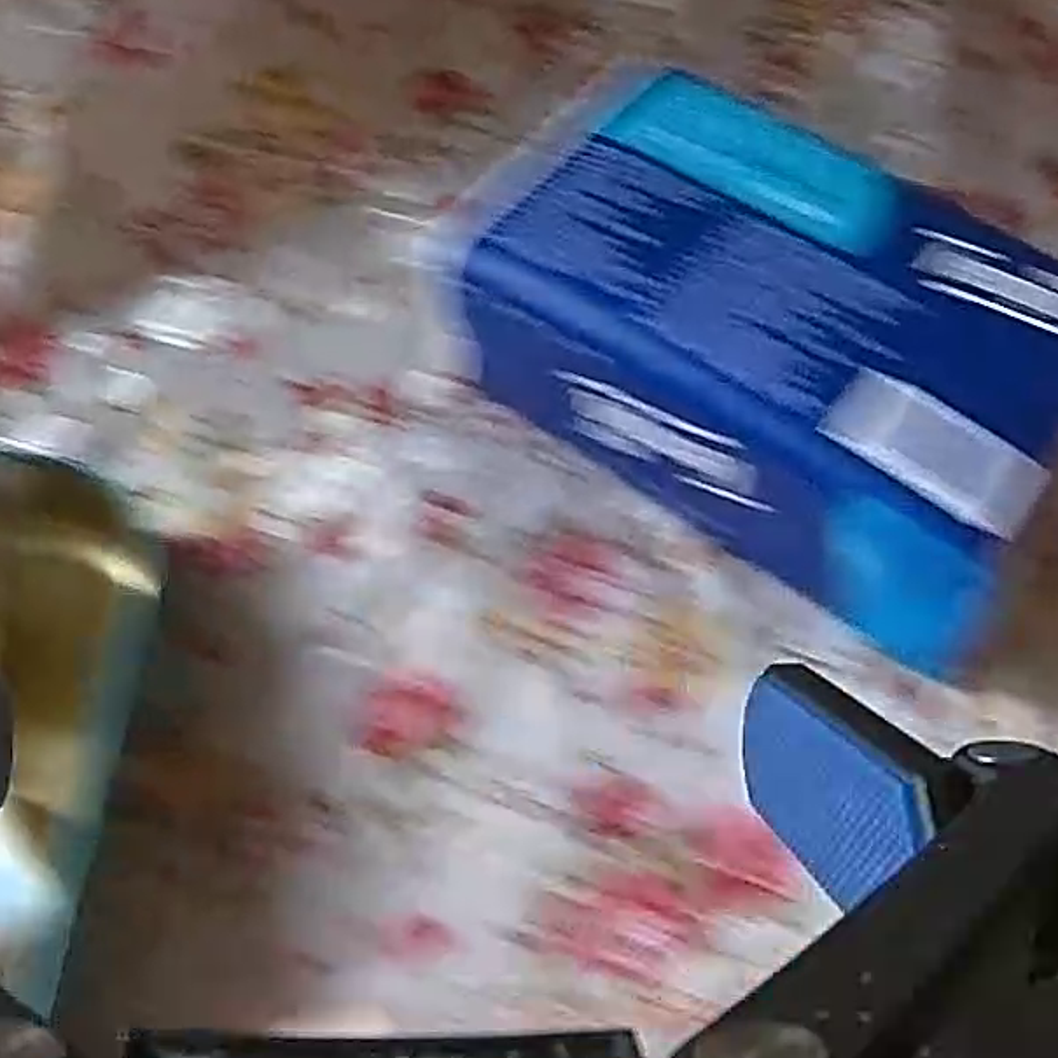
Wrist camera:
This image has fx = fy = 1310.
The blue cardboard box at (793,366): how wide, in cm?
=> The span of the blue cardboard box at (793,366) from edge to edge is 10 centimetres.
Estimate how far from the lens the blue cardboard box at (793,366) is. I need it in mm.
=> The distance between the lens and the blue cardboard box at (793,366) is 266 millimetres.
